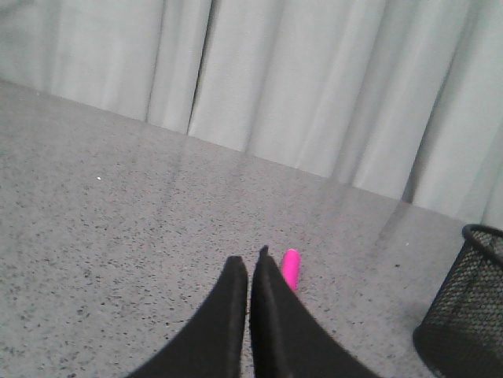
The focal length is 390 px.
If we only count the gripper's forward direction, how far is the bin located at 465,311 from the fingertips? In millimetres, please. approximately 122 millimetres
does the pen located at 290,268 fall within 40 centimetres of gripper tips yep
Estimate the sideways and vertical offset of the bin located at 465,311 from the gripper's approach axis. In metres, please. right 0.151 metres and down 0.113 metres
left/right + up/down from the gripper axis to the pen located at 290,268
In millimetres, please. right 34 millimetres and down 113 millimetres
